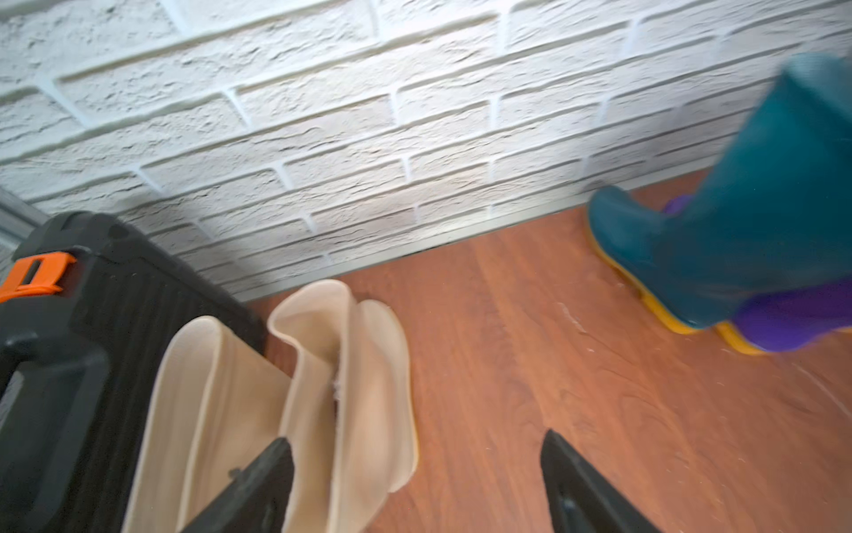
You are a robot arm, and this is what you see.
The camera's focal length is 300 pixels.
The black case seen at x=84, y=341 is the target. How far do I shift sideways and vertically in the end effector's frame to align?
It's 27.3 cm left and 6.7 cm down.
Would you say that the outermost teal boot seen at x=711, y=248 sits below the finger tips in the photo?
No.
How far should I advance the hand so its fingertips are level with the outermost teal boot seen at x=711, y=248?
Estimated 24.9 cm.
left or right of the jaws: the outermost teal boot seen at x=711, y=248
Right.
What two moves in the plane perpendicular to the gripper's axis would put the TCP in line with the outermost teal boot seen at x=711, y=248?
You'd move 33.0 cm right and 3.9 cm down.
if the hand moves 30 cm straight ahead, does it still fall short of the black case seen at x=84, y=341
no
